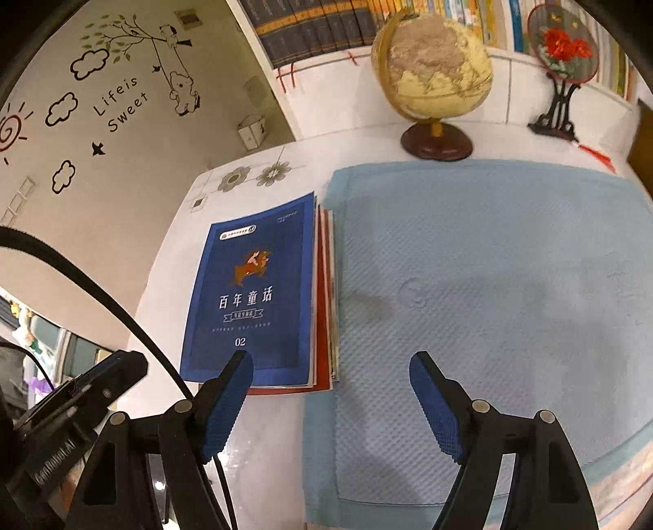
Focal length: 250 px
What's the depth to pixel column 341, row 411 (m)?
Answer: Approx. 0.222 m
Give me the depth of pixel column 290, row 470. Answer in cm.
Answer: Approx. 21.1 cm
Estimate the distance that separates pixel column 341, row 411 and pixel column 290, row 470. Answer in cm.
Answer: Approx. 8.8 cm
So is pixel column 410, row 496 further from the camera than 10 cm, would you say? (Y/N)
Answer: Y
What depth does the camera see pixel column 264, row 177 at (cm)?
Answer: Approx. 46.6 cm
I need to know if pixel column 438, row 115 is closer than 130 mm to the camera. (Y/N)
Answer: N
